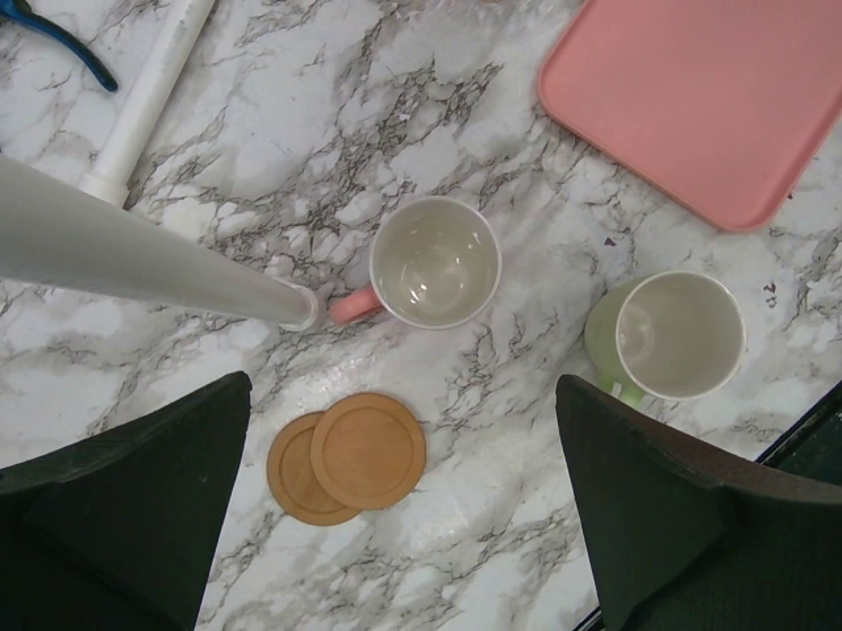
- If every pixel's x is replaced by image width minus x, does the green mug @ (665, 335) then sit to the right or left of the pink mug @ (434, 259)?
a) right
b) left
- b
- If the wrist camera were rolled a full turn about its viewing axis before the shot, which side of the green mug @ (665, 335) would the pink mug @ (434, 259) appear on, left or right?
a) right
b) left
- b
